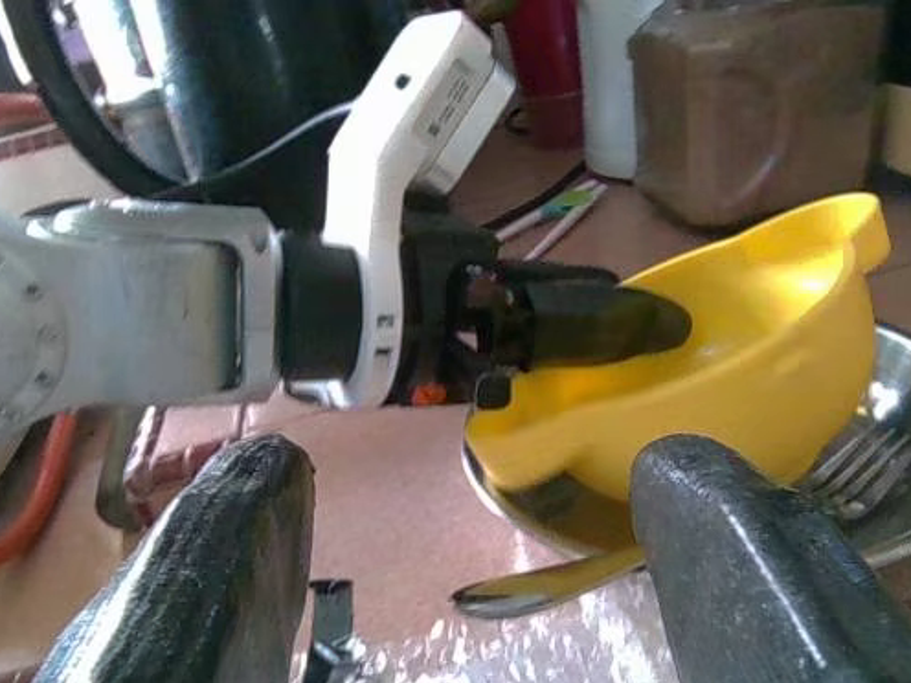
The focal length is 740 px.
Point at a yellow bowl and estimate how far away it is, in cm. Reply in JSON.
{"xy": [766, 377], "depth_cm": 20.4}
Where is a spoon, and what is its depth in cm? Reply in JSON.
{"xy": [517, 595], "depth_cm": 18.2}
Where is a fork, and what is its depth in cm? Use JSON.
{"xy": [853, 478], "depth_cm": 23.8}
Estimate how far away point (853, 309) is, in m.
0.215
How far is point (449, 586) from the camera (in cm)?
24.6
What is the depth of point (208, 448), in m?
0.365
